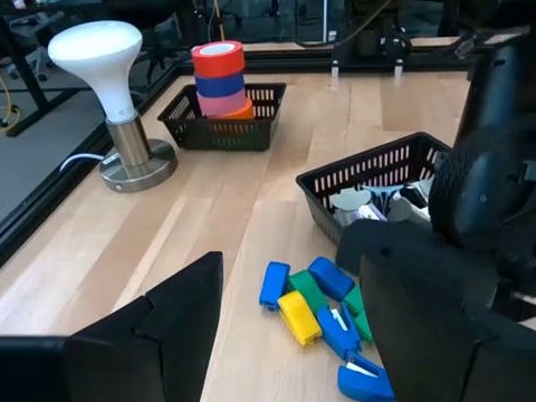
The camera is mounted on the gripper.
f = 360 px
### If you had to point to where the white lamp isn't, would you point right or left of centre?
right

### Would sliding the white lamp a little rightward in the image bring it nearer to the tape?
yes

